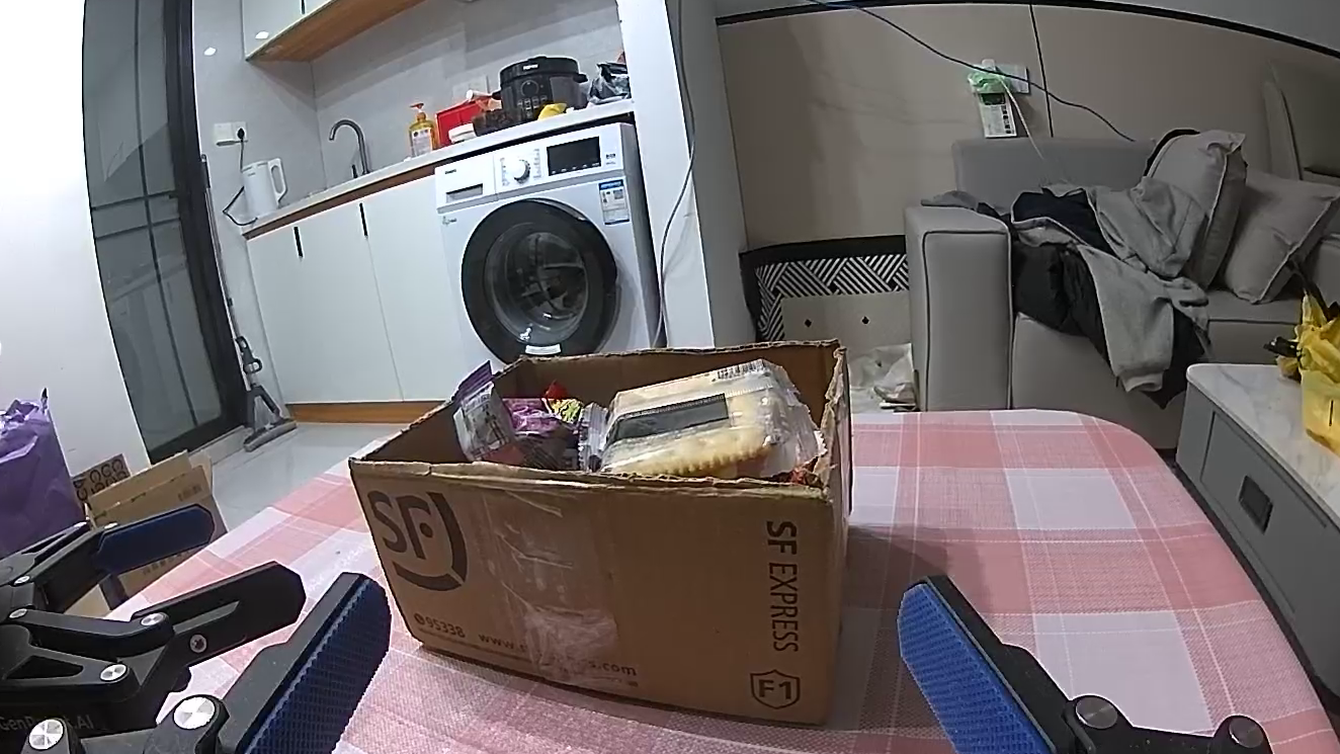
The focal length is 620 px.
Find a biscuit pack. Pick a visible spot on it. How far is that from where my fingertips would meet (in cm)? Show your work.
Where the fingertips would meet: at (651, 580), depth ~ 12.9 cm
Biscuit pack: at (697, 428), depth ~ 24.9 cm
Ahead = object depth - fingertip depth = 24.9 - 12.9 = 12.0 cm
Right of the fingertips ~ 2.0 cm
Down from the fingertips ~ -2.9 cm
Straight-line distance = sqrt(ahead**2 + right**2 + down**2) = sqrt(12.0**2 + 2.0**2 + (-2.9)**2) = 12.5 cm
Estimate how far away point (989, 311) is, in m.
1.29
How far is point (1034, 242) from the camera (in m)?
1.29
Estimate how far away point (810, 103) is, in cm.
204.4
